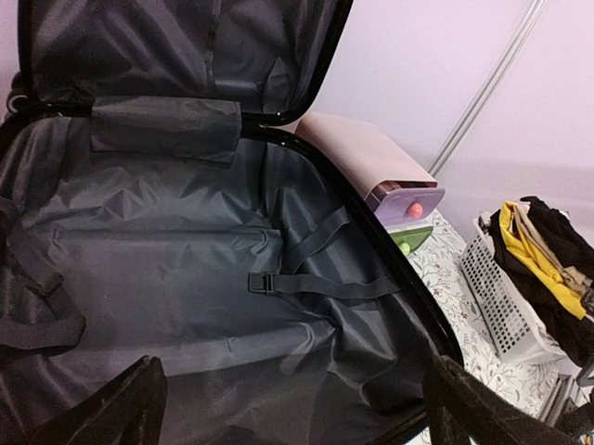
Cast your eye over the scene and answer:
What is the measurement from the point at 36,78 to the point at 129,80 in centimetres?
13.9

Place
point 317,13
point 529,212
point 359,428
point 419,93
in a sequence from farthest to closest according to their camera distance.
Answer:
1. point 419,93
2. point 529,212
3. point 317,13
4. point 359,428

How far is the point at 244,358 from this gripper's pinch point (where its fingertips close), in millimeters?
202

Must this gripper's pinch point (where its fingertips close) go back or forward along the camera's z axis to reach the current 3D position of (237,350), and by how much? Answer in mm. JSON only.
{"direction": "forward", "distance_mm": 180}

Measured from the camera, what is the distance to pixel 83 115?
31.4 centimetres

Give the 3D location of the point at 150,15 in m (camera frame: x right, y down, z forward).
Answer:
(-0.198, -0.281, 0.345)

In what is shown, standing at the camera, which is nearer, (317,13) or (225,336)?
(225,336)

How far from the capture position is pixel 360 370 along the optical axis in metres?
0.30

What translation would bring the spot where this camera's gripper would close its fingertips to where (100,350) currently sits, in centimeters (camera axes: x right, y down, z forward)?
(-16.3, 6.0, 12.3)

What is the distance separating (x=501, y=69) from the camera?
707mm

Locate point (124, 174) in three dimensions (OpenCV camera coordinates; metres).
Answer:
(-0.226, -0.058, 0.379)

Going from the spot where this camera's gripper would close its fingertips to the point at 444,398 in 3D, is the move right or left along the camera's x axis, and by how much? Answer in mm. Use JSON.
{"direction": "right", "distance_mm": 45}

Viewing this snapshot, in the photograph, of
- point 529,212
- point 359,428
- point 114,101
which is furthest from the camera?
point 529,212

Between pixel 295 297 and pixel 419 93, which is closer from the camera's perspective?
pixel 295 297

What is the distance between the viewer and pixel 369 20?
1.684ft

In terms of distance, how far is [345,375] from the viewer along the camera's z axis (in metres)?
0.30

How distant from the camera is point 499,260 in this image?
46.5cm

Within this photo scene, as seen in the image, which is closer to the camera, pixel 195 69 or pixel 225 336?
pixel 225 336

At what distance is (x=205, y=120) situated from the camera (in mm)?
394

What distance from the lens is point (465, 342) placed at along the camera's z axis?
46.3 cm

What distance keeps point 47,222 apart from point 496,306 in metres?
0.72

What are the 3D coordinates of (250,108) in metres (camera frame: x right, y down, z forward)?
(-0.067, -0.168, 0.462)

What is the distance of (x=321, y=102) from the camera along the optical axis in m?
0.61

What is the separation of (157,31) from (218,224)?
292 mm

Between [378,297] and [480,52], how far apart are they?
74.8 centimetres

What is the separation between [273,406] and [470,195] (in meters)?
0.83

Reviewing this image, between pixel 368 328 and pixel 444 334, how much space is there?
0.08 meters
